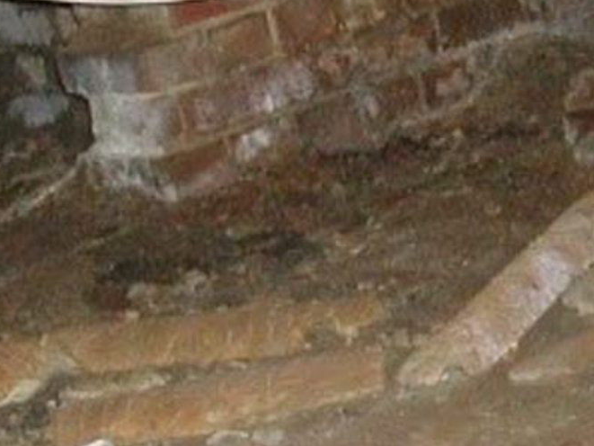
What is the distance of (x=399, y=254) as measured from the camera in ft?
12.4

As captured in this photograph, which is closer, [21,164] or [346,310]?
[346,310]

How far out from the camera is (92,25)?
14.7 feet

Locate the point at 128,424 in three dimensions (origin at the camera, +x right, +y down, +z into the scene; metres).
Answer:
(-0.28, 0.34, 3.19)

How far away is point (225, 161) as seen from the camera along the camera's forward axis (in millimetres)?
4467

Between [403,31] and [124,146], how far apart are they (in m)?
0.77

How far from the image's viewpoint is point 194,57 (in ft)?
14.4

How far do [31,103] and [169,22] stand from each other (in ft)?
2.69

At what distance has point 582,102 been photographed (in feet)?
14.7

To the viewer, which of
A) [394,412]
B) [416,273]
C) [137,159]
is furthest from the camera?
[137,159]

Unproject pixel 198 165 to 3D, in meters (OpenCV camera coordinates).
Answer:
(-0.23, -0.14, 4.42)

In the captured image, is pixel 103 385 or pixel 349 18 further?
pixel 349 18

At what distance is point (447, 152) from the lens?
4.44 m

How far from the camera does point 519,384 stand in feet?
10.1

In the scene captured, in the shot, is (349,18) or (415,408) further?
(349,18)

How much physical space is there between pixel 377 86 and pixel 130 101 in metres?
0.64

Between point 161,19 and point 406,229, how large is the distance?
0.84 m

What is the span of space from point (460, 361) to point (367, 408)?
18 cm

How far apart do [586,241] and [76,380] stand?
3.23ft

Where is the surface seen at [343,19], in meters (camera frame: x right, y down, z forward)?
(0.12, -0.50, 4.60)

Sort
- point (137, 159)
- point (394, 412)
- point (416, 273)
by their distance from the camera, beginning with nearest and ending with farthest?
1. point (394, 412)
2. point (416, 273)
3. point (137, 159)

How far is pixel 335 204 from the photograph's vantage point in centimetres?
421

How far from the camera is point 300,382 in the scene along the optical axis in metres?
3.20
